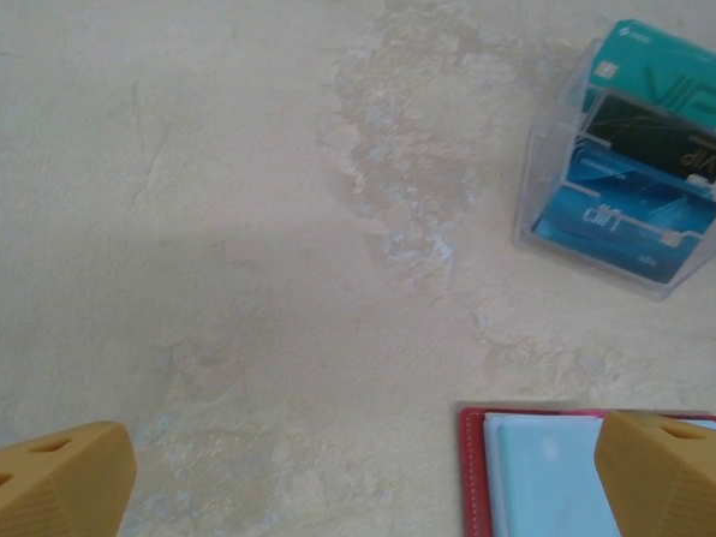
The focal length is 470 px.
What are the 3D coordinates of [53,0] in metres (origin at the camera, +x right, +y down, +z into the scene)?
(-0.187, -0.164, 0.282)

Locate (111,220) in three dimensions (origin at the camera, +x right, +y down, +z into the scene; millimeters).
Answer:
(-126, -25, 238)

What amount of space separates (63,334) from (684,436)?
233mm

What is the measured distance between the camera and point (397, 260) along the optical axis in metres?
0.264

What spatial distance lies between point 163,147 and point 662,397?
1.036ft

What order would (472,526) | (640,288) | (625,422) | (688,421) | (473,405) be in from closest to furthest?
(625,422)
(472,526)
(473,405)
(688,421)
(640,288)

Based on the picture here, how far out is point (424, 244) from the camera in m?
0.272

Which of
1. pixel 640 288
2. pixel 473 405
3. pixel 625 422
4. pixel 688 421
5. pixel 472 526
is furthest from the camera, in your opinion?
pixel 640 288

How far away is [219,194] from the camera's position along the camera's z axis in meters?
0.256

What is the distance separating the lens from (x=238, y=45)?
30.0 centimetres

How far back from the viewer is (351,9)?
334 millimetres

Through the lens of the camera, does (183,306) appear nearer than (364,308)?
Yes

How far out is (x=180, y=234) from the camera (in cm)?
24.3

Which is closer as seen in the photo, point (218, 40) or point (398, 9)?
point (218, 40)

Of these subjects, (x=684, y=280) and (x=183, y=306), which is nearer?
(x=183, y=306)

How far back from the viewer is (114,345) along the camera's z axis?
216mm

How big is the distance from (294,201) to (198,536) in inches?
6.63

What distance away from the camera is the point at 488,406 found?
242 millimetres

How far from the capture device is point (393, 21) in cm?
33.9

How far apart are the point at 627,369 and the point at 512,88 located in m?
0.206

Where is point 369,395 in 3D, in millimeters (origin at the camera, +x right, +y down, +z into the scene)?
(6, 63, 232)

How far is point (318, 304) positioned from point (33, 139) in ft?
0.576

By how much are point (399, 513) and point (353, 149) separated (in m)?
0.200
